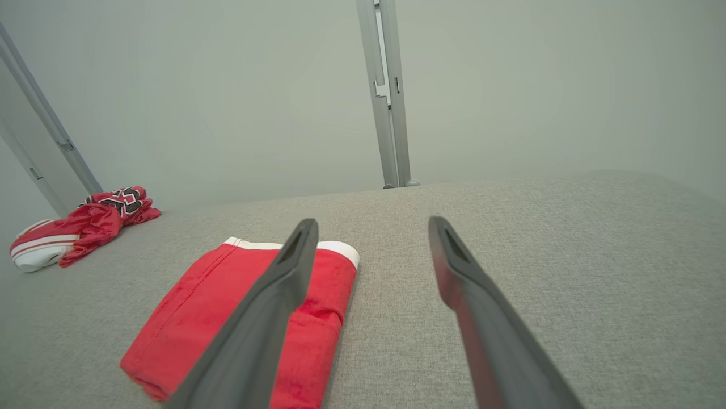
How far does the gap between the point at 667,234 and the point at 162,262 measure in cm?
58.1

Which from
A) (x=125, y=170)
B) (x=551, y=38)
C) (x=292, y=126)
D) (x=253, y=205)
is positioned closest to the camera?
(x=253, y=205)

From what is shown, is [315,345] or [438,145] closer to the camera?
[315,345]

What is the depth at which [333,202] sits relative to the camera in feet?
1.467

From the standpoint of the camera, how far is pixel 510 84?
610 mm

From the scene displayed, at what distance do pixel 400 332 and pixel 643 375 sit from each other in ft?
0.521

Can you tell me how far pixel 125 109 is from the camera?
2.531ft

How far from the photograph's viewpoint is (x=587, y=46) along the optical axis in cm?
55.0

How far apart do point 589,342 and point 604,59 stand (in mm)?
634

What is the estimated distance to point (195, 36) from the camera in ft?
2.137

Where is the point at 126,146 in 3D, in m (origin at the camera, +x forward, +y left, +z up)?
(0.831, 0.720, 0.173)

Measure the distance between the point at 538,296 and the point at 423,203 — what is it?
7.48 inches

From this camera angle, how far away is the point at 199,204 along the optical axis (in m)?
0.898

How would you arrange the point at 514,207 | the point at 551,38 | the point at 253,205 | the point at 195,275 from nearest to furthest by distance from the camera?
the point at 195,275, the point at 514,207, the point at 253,205, the point at 551,38

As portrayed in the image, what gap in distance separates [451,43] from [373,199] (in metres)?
0.410

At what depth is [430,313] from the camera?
0.232 metres

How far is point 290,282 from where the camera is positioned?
0.080m

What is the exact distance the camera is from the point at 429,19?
0.579m

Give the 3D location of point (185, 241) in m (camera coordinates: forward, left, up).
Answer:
(0.406, 0.260, -0.056)

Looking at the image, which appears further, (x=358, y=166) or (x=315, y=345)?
(x=358, y=166)

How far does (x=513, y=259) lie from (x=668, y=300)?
11.4 centimetres

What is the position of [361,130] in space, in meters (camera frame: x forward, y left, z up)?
(0.708, 0.004, 0.182)

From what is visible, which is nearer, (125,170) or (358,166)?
(358,166)
